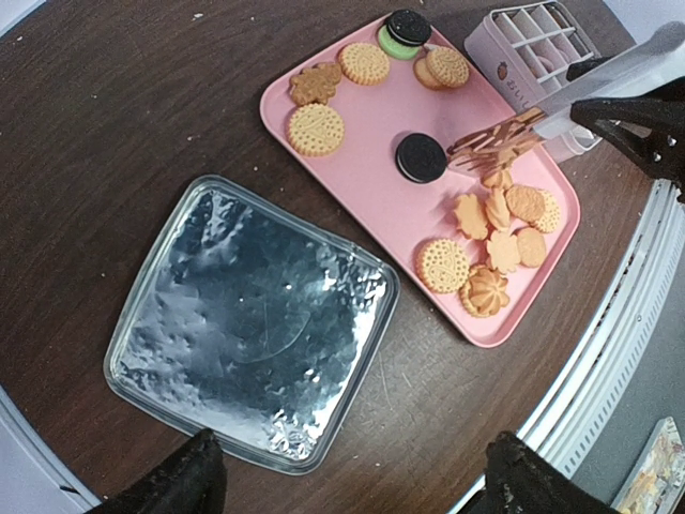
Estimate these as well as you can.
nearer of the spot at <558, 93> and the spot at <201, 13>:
spot at <558, 93>
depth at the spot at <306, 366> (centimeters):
27
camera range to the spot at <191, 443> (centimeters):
8
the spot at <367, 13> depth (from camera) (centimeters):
32
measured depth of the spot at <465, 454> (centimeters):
30
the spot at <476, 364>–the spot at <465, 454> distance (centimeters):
9
